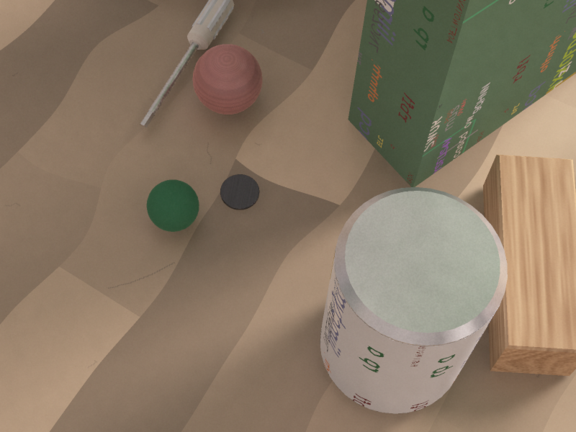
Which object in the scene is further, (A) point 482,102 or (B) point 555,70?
(B) point 555,70

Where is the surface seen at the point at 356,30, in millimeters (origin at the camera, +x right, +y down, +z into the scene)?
(42, -114, 610)

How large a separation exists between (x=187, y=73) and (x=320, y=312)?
0.170m

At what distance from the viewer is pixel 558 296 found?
1.618 feet

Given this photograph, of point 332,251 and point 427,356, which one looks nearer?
point 427,356

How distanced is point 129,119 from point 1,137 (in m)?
0.073

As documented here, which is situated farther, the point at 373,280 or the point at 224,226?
the point at 224,226

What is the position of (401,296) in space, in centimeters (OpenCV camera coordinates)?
(4.7, 3.3, 41.2)

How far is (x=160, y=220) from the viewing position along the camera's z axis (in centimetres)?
52.5

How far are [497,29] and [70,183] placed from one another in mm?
248

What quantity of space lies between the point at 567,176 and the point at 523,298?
76 millimetres

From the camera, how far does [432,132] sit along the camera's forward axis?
1.670ft

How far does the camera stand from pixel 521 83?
545mm

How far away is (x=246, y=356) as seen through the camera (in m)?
0.513

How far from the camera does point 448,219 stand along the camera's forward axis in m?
0.429

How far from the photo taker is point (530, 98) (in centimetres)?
57.7

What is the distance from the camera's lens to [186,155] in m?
0.566
